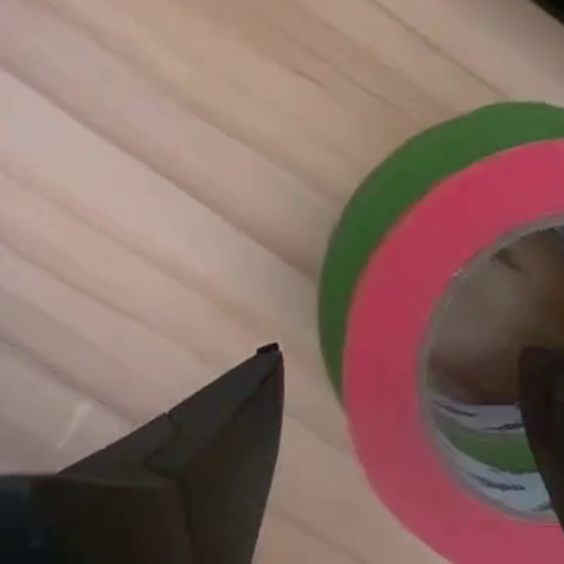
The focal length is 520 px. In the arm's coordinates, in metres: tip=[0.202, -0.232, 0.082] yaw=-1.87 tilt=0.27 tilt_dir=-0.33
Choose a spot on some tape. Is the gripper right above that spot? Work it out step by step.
Tape: at (552, 309)
Where the gripper would land: (399, 342)
Error right in the image: about 0.067 m
Error up in the image: about -0.002 m
Image right, in the arm's axes = (cos(yaw), sin(yaw)) = (cos(-1.87), sin(-1.87)) = (-0.295, -0.956)
Image up, in the arm's axes = (-sin(yaw), cos(yaw)) = (0.956, -0.295)
Move = error right * image right + error up * image up = 0.067 * (-0.295, -0.956) + (-0.002) * (0.956, -0.295) = (-0.022, -0.063) m
New position = tip + move = (0.202, -0.232) + (-0.022, -0.063) = (0.180, -0.295) m
Length of the move = sqrt((-0.022)^2 + (-0.063)^2) = 0.067 m
Lined up (within 0.02 m)? 0.067 >= 0.02, so no
